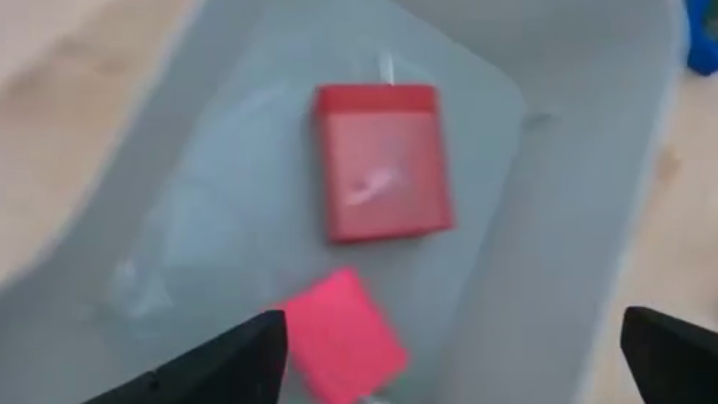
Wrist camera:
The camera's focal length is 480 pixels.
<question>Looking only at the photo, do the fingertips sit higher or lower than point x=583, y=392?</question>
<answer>Higher.</answer>
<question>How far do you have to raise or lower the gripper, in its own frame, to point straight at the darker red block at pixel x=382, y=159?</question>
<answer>Up 1.0 inches.</answer>
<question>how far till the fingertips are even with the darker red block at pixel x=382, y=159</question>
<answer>3.0 inches.</answer>
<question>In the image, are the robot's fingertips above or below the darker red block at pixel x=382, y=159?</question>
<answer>Below.</answer>
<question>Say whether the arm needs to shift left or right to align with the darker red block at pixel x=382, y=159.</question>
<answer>Left.</answer>
